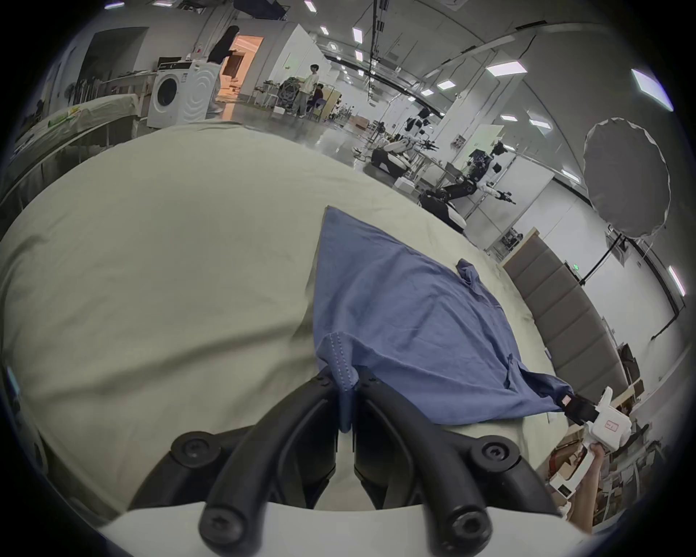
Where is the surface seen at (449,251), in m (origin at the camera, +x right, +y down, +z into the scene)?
(0.386, -0.108, 0.724)

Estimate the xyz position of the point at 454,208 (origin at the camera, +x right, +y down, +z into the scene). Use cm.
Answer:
(155.4, -104.4, 265.2)

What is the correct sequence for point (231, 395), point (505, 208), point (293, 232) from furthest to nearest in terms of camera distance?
point (505, 208) > point (293, 232) > point (231, 395)

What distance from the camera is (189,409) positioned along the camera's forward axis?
0.12 meters

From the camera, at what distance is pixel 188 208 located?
265 mm

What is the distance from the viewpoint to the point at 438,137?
15.144 feet

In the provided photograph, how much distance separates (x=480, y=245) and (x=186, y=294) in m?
3.46

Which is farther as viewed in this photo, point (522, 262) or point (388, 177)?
point (388, 177)

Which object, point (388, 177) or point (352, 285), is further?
point (388, 177)

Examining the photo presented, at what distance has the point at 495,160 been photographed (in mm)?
2016

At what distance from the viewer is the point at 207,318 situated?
0.18 m

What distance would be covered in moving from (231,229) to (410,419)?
329mm

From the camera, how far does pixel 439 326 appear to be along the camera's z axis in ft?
1.08

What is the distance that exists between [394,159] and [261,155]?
145.59 inches

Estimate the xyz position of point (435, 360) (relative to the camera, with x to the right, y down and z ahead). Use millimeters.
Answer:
(126, 118, 267)

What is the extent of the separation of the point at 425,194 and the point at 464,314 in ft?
8.48

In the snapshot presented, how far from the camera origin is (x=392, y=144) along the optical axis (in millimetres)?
3374

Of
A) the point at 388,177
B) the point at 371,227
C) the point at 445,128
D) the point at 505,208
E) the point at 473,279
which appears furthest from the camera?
the point at 445,128

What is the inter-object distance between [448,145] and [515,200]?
359.5 centimetres

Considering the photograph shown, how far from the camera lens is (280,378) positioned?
0.18m

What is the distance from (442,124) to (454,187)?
402.4 cm

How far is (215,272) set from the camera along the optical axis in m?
0.22

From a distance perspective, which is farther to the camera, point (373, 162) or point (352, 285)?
point (373, 162)
